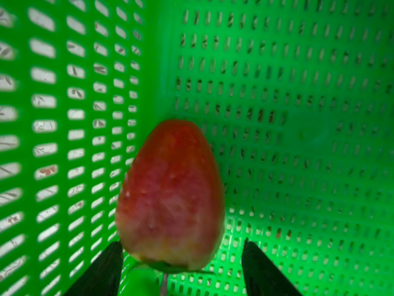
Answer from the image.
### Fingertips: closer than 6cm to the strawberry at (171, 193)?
yes

